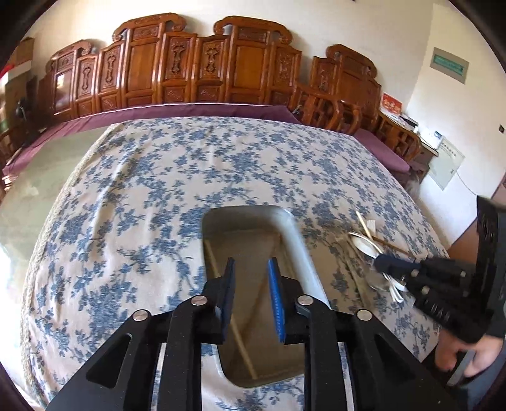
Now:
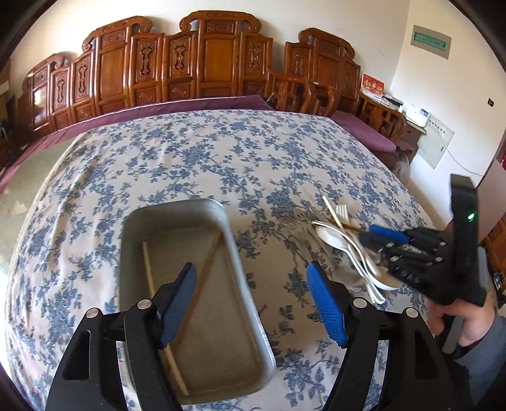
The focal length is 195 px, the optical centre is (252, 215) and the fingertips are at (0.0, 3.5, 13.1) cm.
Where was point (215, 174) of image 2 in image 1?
[266, 182]
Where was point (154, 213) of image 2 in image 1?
[226, 214]
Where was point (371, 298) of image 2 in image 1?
[392, 298]
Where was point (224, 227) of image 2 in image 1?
[289, 232]
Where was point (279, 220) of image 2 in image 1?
[324, 229]
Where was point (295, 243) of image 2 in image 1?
[337, 249]
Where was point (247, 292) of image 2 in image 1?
[319, 288]
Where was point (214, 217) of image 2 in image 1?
[278, 222]
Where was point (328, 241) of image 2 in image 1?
[362, 249]
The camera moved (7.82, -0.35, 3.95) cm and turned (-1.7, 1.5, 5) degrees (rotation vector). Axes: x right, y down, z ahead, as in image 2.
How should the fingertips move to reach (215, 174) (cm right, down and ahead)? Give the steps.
In image 1: (266, 182)
Lens distortion: small
With the camera's turn undone = (266, 182) rotated by (1.7, -1.5, -5) degrees = (258, 175)
Parallax in x = 258 - 215 = 43 px
Pixels from centre = 258 - 252 = 6 px
Depth = (focal length · move right - pixels from centre · move ahead) / parallax = (195 · 7.82 - 6 · 3.95) / 43 = (1524.9 - 23.7) / 43 = 1501.2 / 43 = 34.9 cm
Right of the camera ≈ -6.8 cm
Down from the camera ≈ -7.5 cm
Offset = (right, down, depth) - fingertips = (-6.8, -7.5, 34.9) - (0.0, 3.5, 13.1) = (-6.8, -11.0, 21.8) cm
Between the fingers? no
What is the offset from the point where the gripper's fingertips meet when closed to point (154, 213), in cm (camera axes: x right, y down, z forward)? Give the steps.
In image 1: (226, 214)
Lens distortion: too large to triangulate
Depth ≈ 21.5 cm
Right of the camera ≈ -12.0 cm
Down from the camera ≈ -0.2 cm
Offset = (right, down, depth) - fingertips = (-12.0, -0.2, 21.5) - (0.0, 3.5, 13.1) = (-12.0, -3.7, 8.4) cm
Between the fingers? no
